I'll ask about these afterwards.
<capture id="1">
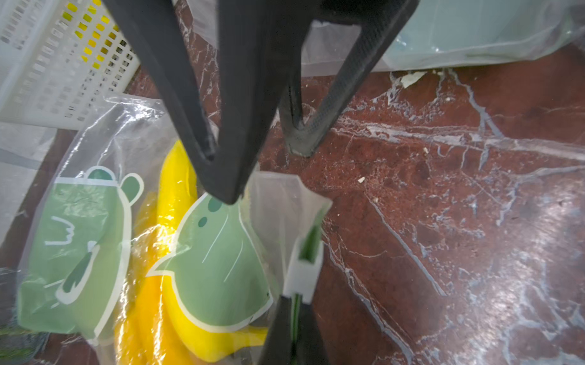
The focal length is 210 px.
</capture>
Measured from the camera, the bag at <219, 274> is 15.4 centimeters away.
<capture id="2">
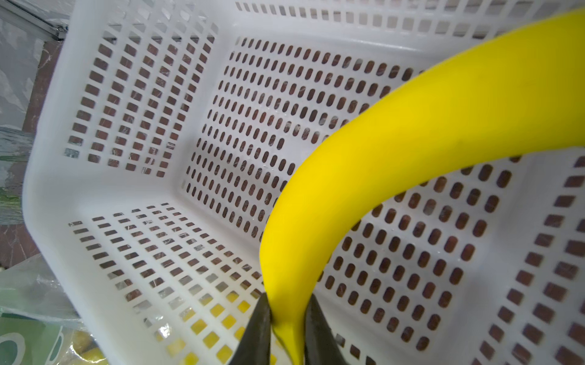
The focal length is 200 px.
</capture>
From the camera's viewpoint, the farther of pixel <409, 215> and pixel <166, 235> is pixel <166, 235>.
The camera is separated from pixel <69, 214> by 16.2 centimeters.
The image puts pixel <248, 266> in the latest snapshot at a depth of 17.6 centimeters.
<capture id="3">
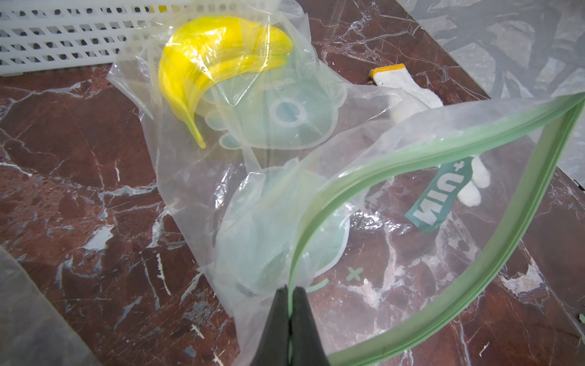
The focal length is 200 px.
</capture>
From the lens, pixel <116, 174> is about 18.1 centimeters away.
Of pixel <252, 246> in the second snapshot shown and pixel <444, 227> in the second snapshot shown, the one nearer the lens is pixel <444, 227> in the second snapshot shown.
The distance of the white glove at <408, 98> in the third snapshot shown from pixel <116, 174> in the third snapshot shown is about 35.1 centimeters.
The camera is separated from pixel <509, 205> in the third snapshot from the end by 11.8 centimeters.
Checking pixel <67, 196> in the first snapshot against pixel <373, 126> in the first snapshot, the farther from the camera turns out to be pixel <67, 196> in the first snapshot.
